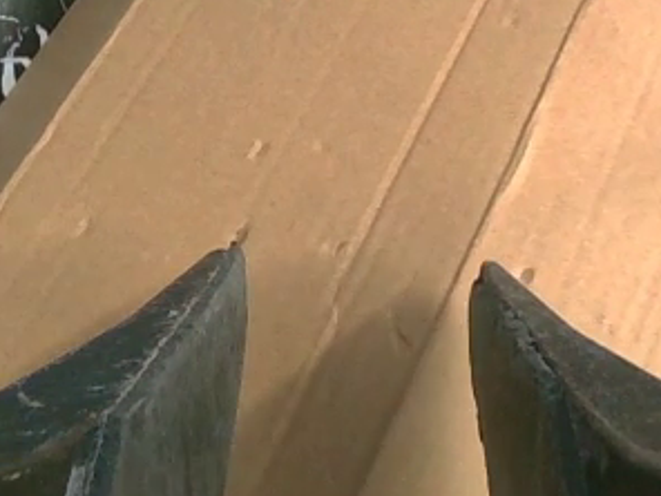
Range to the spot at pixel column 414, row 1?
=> ~18.3 cm
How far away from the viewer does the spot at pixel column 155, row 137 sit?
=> ~18.3 cm
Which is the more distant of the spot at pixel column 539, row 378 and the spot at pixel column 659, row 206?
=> The spot at pixel column 659, row 206
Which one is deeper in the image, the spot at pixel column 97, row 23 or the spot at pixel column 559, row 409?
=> The spot at pixel column 97, row 23
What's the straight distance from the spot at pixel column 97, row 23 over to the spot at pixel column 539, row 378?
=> ~15.1 cm
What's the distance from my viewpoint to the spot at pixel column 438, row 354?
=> ~15.5 cm
